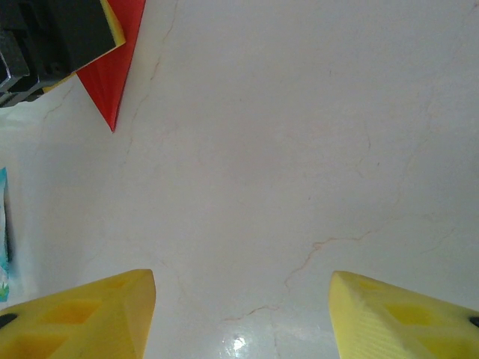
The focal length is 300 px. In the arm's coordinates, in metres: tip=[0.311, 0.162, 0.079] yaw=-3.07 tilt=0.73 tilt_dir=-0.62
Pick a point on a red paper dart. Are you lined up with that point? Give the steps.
Red paper dart: at (103, 78)
Spot straight below the gripper: (316, 243)
Error right in the picture ≈ -0.184 m
Error up in the picture ≈ 0.114 m
Picture right, in the arm's axes = (cos(yaw), sin(yaw)) = (cos(-3.07), sin(-3.07)) = (-0.997, -0.072)
Picture up, in the arm's axes = (-sin(yaw), cos(yaw)) = (0.072, -0.997)
Move = error right × picture right + error up × picture up = -0.184 × (-0.997, -0.072) + 0.114 × (0.072, -0.997) = (0.192, -0.100) m
New position = tip + move = (0.311, 0.162) + (0.192, -0.100) = (0.503, 0.062) m
Length of the move = √(0.192² + (-0.100)²) = 0.216 m
Lined up (within 0.02 m)? 0.216 ≥ 0.02, so no
